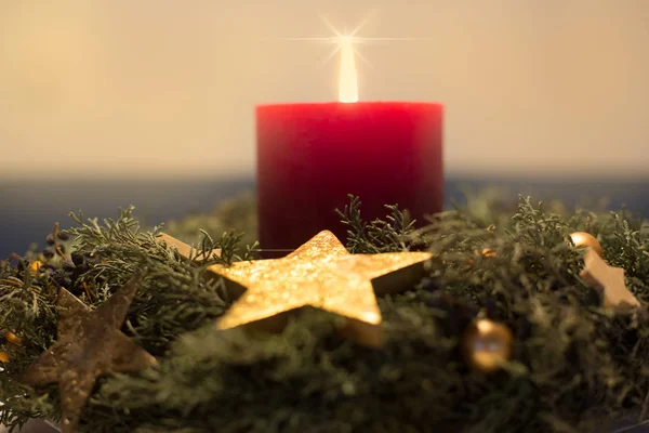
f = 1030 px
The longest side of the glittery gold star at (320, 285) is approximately three inches.
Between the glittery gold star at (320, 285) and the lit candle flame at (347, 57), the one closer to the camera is the glittery gold star.
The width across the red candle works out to three inches.
